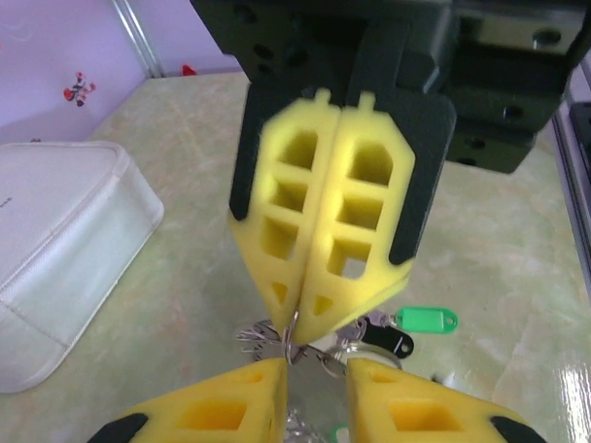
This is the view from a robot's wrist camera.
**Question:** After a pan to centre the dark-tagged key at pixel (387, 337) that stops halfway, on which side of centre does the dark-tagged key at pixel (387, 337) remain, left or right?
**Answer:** right

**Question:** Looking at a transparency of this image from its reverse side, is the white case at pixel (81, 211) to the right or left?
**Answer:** right

